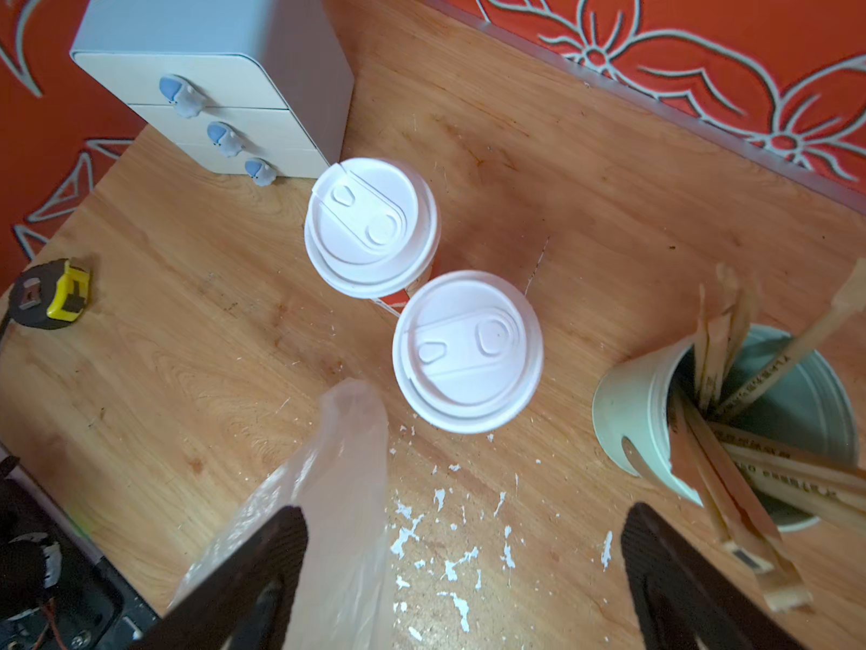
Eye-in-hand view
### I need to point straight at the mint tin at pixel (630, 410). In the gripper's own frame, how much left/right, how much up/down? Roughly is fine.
right 12 cm, then down 8 cm

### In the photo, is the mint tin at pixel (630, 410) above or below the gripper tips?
above

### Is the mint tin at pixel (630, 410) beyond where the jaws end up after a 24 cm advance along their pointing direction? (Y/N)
N

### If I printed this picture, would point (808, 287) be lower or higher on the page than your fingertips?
higher

